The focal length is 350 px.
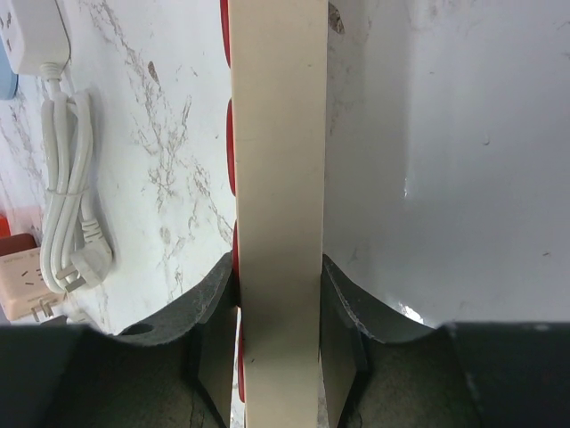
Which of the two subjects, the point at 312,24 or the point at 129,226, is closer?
the point at 312,24

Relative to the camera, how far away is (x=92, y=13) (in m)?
0.24

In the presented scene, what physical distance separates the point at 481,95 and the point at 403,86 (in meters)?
0.03

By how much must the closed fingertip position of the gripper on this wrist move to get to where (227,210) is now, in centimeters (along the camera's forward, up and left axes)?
(4.7, 2.3, 3.0)

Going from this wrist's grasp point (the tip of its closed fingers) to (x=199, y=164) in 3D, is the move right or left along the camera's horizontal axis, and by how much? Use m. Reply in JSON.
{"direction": "left", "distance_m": 0.047}

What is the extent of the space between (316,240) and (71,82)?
282mm

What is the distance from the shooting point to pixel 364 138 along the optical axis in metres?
0.14

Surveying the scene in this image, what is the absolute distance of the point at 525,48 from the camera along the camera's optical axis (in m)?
0.10

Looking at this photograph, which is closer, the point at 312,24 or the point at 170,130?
the point at 312,24

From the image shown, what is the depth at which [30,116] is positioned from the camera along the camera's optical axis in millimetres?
367

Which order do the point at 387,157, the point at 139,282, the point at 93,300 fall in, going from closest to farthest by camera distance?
the point at 387,157 < the point at 139,282 < the point at 93,300

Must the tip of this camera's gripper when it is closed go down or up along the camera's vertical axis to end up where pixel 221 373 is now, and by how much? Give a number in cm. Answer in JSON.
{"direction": "down", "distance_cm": 2.3}

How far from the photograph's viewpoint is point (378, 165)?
13.4 centimetres

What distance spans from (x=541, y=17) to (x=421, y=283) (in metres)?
0.09

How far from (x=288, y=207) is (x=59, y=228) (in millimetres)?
246

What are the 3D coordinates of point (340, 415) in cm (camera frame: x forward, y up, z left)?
(8.6, -5.0, -1.4)

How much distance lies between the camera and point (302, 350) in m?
0.13

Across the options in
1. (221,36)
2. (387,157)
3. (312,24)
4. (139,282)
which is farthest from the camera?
(139,282)

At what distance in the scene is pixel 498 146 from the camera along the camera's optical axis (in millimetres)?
108

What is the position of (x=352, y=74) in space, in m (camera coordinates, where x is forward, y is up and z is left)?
(0.133, 0.054, -0.026)

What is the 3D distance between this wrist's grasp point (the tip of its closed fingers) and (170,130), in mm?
119

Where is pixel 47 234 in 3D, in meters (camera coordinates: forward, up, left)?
(0.276, -0.015, 0.189)

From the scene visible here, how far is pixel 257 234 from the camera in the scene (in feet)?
0.37

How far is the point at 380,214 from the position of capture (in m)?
0.14

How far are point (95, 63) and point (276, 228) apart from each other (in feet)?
0.75

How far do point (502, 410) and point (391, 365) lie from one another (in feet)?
0.06

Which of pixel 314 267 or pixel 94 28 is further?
pixel 94 28
